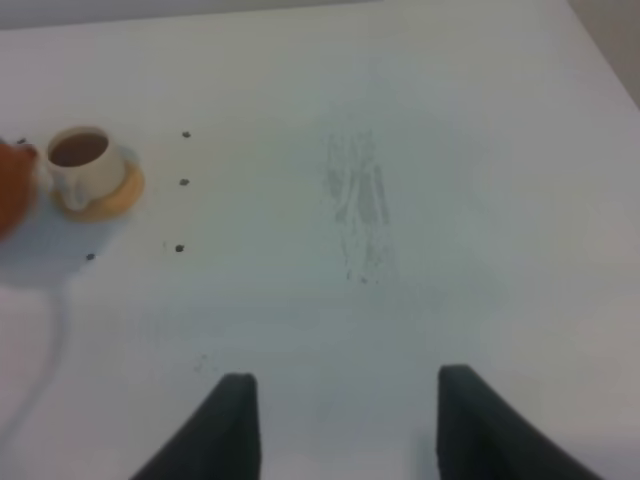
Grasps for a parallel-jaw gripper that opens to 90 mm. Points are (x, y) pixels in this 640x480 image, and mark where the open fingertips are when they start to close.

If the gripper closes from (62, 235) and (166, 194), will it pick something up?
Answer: No

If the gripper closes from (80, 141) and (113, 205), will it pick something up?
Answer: Yes

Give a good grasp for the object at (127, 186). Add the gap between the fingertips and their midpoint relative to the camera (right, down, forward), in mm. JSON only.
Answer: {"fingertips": [[43, 192], [137, 159]], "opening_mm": 76, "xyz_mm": [-182, -55, 488]}

